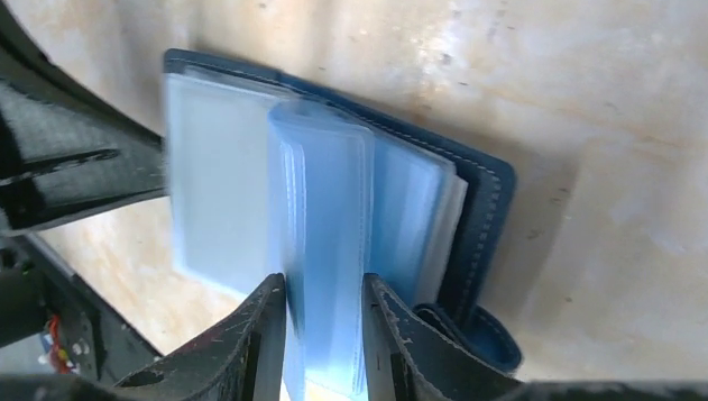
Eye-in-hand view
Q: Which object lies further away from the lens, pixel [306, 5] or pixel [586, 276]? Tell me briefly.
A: Looks like pixel [306, 5].
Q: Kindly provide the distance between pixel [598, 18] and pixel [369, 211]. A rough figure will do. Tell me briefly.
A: Best guess: 78 mm.
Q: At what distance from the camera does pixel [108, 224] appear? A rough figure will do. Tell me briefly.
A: Estimated at 319 mm.
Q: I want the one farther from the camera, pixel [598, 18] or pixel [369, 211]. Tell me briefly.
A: That's pixel [369, 211].
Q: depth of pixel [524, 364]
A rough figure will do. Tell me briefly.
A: Approximately 149 mm.
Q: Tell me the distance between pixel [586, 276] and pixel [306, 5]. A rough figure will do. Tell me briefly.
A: It's about 123 mm.
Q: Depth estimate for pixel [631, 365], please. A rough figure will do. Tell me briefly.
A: It's 130 mm away.
